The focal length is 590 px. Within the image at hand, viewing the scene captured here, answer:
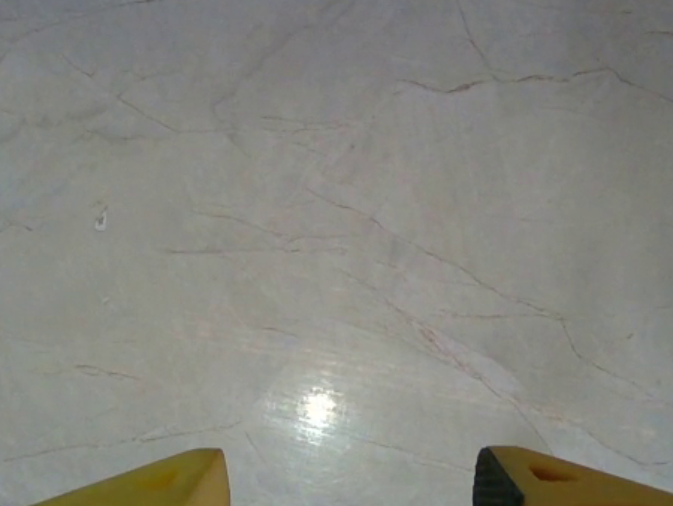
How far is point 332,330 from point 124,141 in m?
0.12

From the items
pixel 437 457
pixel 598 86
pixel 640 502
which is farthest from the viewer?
pixel 437 457

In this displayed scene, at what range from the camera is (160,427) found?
26.8cm

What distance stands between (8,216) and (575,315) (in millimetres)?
244

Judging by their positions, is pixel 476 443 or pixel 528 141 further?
pixel 476 443

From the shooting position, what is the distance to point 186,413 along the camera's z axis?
26.2cm

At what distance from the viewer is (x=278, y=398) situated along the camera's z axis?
0.25 m

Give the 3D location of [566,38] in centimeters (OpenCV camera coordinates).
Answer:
(7.5, -7.0, 19.1)

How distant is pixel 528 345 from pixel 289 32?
0.473ft

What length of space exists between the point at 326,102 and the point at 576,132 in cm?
8.8

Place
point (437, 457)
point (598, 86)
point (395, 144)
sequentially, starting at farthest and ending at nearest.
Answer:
point (437, 457) → point (395, 144) → point (598, 86)

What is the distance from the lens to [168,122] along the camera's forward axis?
0.24 metres

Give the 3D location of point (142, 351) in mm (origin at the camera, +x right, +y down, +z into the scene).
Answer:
(-86, 44, 262)

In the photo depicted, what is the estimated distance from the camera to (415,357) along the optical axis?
8.96 inches

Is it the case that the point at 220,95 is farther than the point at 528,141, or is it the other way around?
the point at 220,95

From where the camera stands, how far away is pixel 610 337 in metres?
0.21

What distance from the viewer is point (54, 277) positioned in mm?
266

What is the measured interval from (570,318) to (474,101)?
0.276ft

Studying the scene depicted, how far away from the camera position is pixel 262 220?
233 millimetres

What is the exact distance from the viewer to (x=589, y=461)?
0.22 m

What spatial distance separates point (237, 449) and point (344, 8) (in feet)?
0.61

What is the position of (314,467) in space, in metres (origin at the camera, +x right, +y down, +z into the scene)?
(-0.009, 0.092, 0.250)

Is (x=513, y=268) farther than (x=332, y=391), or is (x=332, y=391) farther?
(x=332, y=391)
